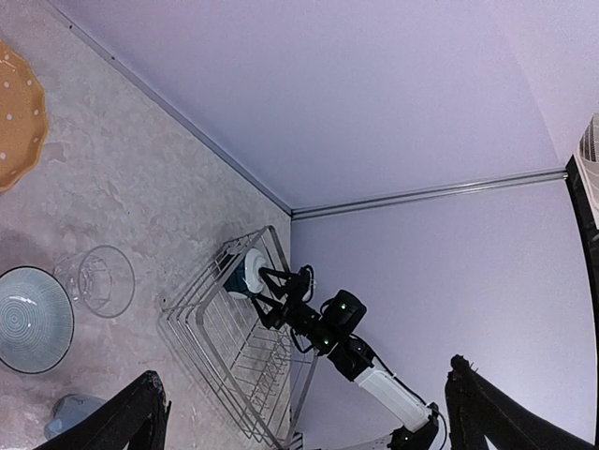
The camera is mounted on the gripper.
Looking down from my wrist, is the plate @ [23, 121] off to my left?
yes
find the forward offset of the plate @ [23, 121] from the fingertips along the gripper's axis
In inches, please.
9.4 inches
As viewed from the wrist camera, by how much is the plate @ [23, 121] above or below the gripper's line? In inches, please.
2.9 inches up
